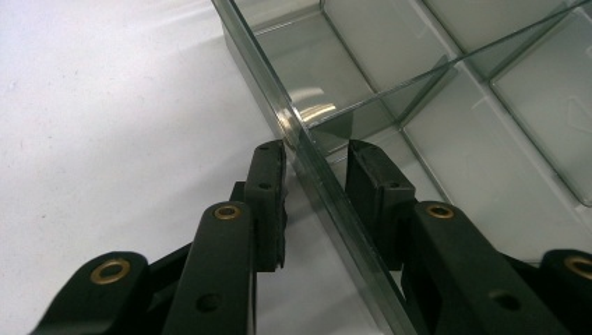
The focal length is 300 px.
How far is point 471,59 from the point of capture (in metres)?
0.090

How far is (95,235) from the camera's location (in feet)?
0.332

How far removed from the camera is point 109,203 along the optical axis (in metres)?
0.105

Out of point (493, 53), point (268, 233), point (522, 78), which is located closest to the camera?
point (268, 233)

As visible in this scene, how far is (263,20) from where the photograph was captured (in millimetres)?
132

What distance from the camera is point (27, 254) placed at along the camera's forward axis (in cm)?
9.8

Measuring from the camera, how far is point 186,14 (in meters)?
0.131

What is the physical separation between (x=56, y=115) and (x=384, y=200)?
122mm

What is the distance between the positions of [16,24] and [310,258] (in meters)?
0.151

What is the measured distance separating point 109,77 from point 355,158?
4.02 inches

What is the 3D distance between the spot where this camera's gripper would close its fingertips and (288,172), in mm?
13

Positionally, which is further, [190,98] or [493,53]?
[190,98]

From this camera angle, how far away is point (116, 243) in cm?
10.1

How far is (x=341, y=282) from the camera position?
10.3 cm

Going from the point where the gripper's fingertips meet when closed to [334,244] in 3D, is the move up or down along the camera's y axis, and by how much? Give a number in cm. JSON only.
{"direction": "down", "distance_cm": 2.5}

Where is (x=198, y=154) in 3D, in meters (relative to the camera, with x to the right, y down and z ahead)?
(-0.036, -0.005, 0.113)

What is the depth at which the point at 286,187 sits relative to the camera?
0.111m

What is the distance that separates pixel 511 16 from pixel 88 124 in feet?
0.531

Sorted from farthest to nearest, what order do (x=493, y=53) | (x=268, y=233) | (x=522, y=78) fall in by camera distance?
1. (x=522, y=78)
2. (x=493, y=53)
3. (x=268, y=233)

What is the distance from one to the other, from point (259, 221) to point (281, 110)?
0.029 meters

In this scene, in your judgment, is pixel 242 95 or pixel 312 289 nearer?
pixel 312 289

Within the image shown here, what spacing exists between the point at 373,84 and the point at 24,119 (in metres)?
0.135

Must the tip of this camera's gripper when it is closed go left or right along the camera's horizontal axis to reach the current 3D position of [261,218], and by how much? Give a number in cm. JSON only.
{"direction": "left", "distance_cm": 1.8}

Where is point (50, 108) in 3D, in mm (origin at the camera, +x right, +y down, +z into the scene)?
(-93, -23, 114)

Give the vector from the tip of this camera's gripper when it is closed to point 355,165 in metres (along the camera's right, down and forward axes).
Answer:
(0.007, -0.003, -0.025)

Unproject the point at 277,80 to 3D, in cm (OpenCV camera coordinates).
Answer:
(-0.5, -2.2, 7.5)

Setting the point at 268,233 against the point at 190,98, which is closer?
the point at 268,233
